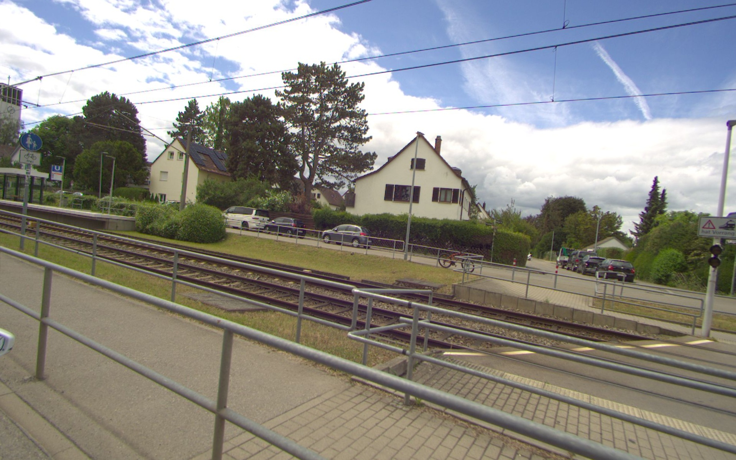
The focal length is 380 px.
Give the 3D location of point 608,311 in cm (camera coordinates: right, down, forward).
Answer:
(760, 217, 1205)

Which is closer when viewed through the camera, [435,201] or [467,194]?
[435,201]

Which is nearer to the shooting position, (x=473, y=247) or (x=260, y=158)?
(x=473, y=247)

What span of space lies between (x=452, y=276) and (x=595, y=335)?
651cm

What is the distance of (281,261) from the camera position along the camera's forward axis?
1788cm

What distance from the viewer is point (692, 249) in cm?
2499

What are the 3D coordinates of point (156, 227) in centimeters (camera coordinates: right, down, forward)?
(-1367, -80, 2431)

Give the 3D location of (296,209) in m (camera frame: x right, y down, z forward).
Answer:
(-6.38, -2.56, 33.11)

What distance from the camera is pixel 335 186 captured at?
59.7 m

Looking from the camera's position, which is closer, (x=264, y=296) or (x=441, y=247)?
(x=264, y=296)

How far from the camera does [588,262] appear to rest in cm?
2946

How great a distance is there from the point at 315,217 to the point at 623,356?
26.8 metres

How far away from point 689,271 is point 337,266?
2277 centimetres

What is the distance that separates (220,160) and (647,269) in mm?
52611

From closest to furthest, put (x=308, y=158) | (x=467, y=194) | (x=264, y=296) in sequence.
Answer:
(x=264, y=296) < (x=467, y=194) < (x=308, y=158)

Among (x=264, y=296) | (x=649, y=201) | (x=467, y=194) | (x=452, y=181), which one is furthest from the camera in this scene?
(x=649, y=201)

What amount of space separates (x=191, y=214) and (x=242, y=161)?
80.9 ft

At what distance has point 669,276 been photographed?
2446 centimetres

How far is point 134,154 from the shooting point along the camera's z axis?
51604 mm

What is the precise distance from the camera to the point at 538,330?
348 inches

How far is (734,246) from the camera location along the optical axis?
2129 cm

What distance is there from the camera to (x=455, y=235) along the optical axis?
1001 inches

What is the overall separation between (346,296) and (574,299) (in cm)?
824
